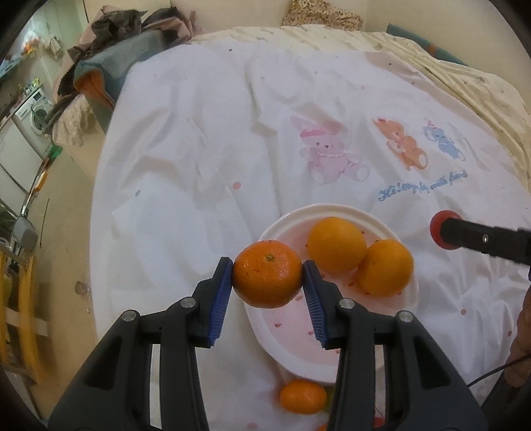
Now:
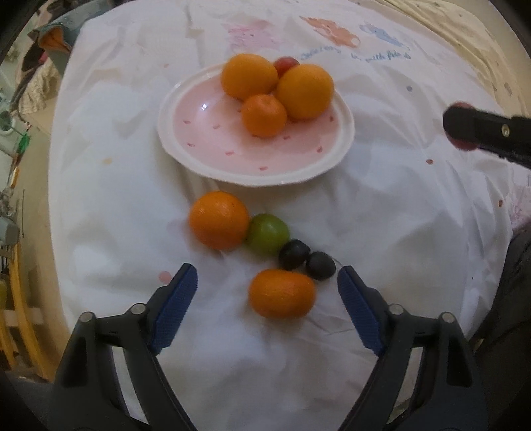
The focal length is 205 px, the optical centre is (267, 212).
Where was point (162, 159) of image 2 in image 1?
[248, 334]
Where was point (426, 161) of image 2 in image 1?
[461, 312]
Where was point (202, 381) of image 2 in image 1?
out of view
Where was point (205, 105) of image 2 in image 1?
hidden
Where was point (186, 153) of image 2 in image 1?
[277, 343]
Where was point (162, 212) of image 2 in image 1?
[251, 384]
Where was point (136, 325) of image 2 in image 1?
on the gripper
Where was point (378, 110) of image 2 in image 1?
[437, 272]
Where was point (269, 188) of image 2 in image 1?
hidden
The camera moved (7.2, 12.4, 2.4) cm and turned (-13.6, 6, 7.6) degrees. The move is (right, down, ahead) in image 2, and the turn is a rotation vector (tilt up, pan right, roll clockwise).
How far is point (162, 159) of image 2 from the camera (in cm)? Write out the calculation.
In image 1: (248, 334)
Lens distortion: too large to triangulate
Estimated depth ≈ 16.5 cm
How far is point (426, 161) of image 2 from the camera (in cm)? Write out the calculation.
In image 1: (461, 312)
Lens distortion: too large to triangulate
Estimated depth ≈ 19.1 cm
